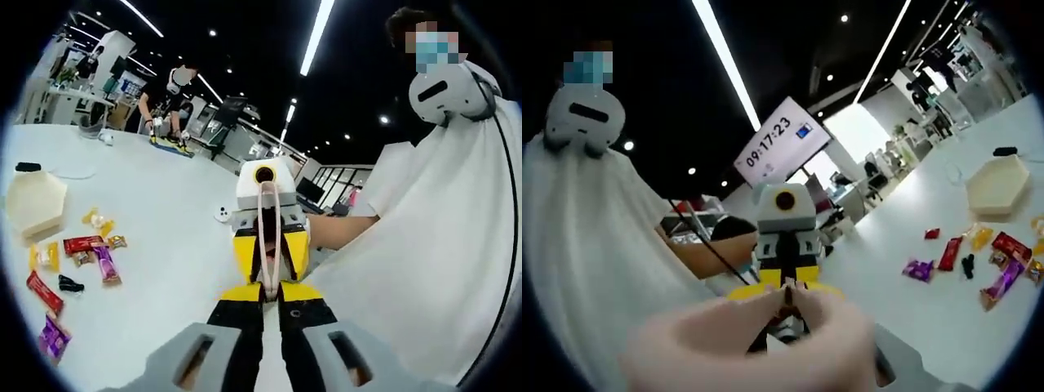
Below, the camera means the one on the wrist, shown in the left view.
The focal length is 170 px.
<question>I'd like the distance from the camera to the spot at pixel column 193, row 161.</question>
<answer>1.24 m.</answer>
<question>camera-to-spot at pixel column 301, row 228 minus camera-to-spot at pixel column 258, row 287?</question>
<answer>0.06 m.</answer>
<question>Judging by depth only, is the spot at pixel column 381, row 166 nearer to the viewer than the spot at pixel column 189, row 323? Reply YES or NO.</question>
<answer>NO.</answer>
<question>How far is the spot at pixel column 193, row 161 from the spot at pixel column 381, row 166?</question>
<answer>2.81 m.</answer>
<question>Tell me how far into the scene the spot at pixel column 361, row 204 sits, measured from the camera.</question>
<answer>2.38 m.</answer>
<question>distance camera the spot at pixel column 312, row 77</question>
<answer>2.62 m.</answer>
